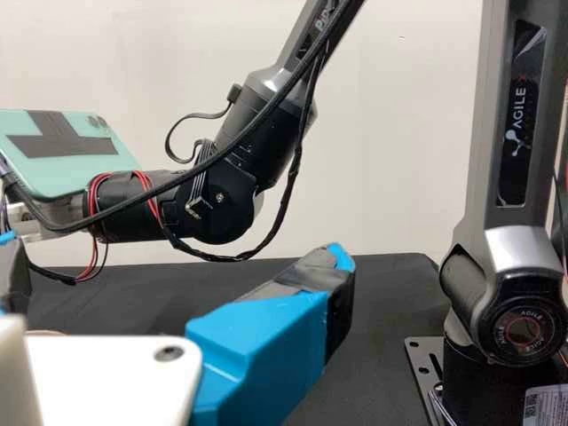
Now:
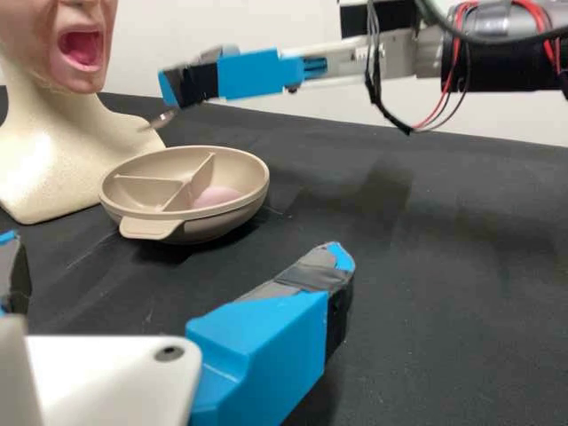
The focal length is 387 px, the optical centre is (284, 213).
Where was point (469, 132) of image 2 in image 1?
[280, 255]
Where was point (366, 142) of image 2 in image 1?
[190, 283]
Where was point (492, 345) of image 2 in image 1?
out of view
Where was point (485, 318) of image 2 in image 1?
out of view
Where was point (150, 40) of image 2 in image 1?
out of view
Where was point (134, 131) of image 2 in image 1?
out of view
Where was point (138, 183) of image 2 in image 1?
out of view
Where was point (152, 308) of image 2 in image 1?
out of view
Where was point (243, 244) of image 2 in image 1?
out of view
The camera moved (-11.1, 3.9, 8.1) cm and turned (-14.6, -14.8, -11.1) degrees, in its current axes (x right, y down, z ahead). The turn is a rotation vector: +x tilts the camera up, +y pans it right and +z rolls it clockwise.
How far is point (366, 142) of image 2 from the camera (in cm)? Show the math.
Same point in image 1: (190, 283)
Lens distortion: small
Without the rotation = (190, 283) rotated by (14.6, 14.8, 11.1) degrees = (290, 174)
Parallax in x = 290 - 366 = -76 px
Pixels from centre = 290 - 284 = 6 px
Depth = (focal length × move right - pixels from centre × move ahead) / parallax = (387 × (-11.1) - 6 × 8.1) / (-76) = (-4295.7 - 48.6) / (-76) = -4344.3 / (-76) = 57.2 cm
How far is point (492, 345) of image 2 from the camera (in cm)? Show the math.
Same point in image 1: out of view, so can't triangulate
Depth ≈ 25.8 cm
